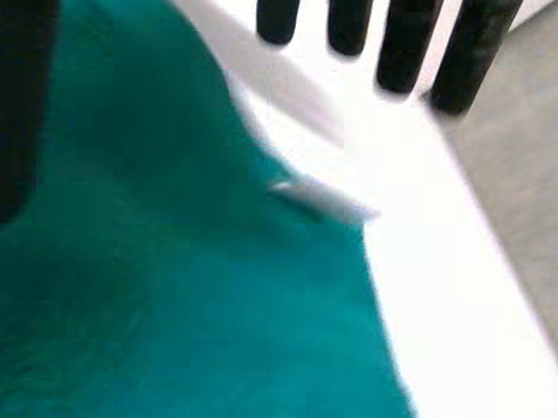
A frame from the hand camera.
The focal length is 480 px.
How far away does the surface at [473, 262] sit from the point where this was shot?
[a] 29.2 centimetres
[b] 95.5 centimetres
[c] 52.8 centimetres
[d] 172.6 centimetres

c

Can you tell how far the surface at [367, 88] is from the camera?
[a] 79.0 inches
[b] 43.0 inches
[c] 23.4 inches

c

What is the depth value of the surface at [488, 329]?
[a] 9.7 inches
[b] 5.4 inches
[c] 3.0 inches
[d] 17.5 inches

d

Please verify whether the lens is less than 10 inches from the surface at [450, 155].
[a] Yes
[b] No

b

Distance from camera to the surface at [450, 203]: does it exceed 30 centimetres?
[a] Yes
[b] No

a

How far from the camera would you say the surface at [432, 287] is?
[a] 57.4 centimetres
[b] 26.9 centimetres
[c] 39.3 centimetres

c

